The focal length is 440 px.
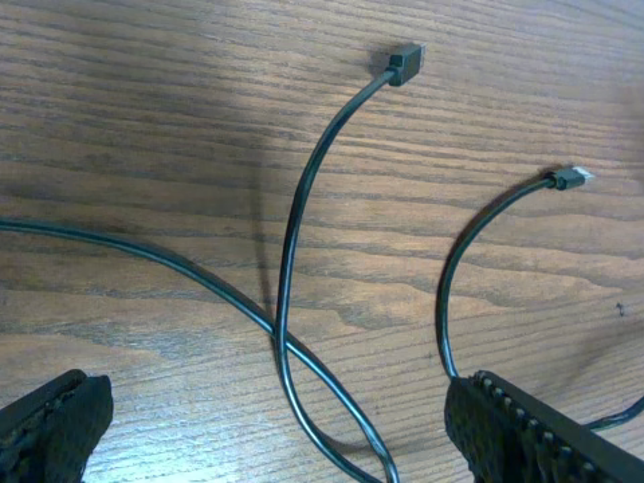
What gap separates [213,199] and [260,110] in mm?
48

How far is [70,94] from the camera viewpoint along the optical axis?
15.8cm

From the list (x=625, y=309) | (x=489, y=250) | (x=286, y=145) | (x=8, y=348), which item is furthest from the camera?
(x=625, y=309)

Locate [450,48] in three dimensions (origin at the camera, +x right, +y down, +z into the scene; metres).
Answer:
(0.073, -0.111, 0.258)

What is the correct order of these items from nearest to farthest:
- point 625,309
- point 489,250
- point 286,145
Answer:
1. point 286,145
2. point 489,250
3. point 625,309

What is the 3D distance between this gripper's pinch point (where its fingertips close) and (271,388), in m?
0.090

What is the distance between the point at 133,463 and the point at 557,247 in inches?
10.07

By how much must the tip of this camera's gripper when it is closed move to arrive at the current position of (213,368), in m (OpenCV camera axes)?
(-0.033, 0.017, 0.075)

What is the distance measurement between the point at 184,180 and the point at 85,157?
3.8 cm

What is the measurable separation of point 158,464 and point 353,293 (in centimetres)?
10.7

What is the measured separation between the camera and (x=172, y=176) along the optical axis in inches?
6.80

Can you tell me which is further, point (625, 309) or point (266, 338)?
point (625, 309)

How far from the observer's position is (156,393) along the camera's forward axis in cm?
15.8

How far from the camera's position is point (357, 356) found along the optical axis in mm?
201

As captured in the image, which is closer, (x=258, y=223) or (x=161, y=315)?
(x=161, y=315)

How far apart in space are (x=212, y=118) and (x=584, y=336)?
249 mm

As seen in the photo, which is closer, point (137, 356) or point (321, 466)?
point (137, 356)

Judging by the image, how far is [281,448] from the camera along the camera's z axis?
0.585 feet

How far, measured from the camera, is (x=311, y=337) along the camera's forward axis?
192mm

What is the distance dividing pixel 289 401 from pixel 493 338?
0.122 metres

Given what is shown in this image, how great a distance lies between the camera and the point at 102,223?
158mm

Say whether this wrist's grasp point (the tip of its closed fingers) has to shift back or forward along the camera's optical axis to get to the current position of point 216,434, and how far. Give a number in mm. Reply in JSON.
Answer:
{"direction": "forward", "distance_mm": 72}

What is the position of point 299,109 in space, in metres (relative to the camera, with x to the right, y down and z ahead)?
(-0.011, -0.062, 0.205)

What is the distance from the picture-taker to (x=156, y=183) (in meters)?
0.169

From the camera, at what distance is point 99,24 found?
167 millimetres

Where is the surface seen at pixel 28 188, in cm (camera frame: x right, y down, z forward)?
(-10.6, -1.9, 14.7)

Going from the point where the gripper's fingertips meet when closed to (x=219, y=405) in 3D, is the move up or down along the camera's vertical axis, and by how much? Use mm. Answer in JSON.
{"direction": "down", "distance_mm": 31}
